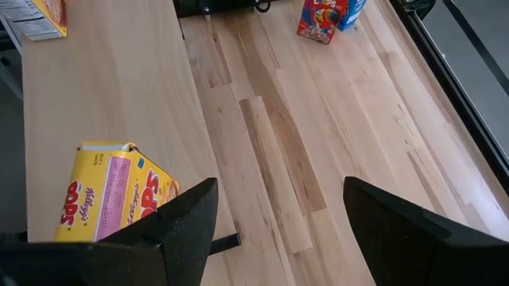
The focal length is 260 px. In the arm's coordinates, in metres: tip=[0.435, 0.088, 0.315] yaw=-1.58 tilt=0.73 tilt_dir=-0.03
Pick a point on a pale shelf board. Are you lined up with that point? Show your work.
Pale shelf board: pixel (96, 104)
Going straight down, the gripper lands at: (261, 229)
Gap right in the picture ≈ -0.203 m
Gap up in the picture ≈ 0.132 m
Picture right, in the arm's axes = (cos(yaw), sin(yaw)) = (cos(-1.58), sin(-1.58)) = (-0.009, -1.000)
Picture up, in the arm's axes = (-sin(yaw), cos(yaw)) = (1.000, -0.009)
Move = gap right * picture right + gap up * picture up = -0.203 * (-0.009, -1.000) + 0.132 * (1.000, -0.009) = (0.134, 0.202) m
Goal = tip + move = (0.435, 0.088) + (0.134, 0.202) = (0.569, 0.290) m
Length of the move = sqrt(0.134^2 + 0.202^2) = 0.242 m
Lined up (within 0.02 m)? 0.242 >= 0.02, so no
